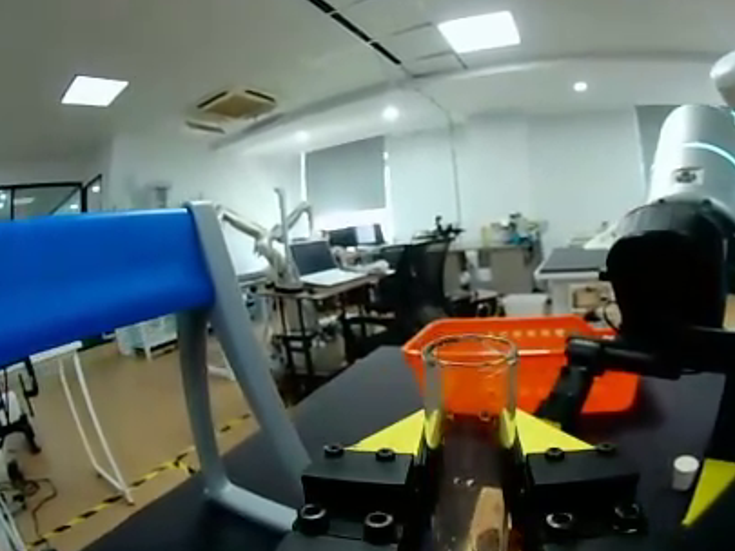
### The spot at pixel (525, 13) vs the spot at pixel (242, 185): is the first one farther from the camera?
no

### The spot at pixel (481, 28) vs the spot at pixel (394, 417): is the first one farther from the camera?
yes

### The spot at pixel (180, 113) vs the spot at pixel (461, 321): is the first one farther from the camera?
yes

### Please tell me the depth of the spot at pixel (574, 200) as seen from the camera. Answer in a sentence.
It's about 4.42 meters away.

### Distance from the spot at pixel (180, 113) to the spot at pixel (242, 185)? Tell me briefly.
About 1.81 meters.

### How far do you reckon the spot at pixel (525, 13) is from the spot at pixel (481, 28)? Tell me briefly.
Roughly 0.38 meters in a straight line.

### I'm wondering how far the spot at pixel (574, 200) is from the spot at pixel (394, 417). Answer in a sentence.
I get 4.88 meters.

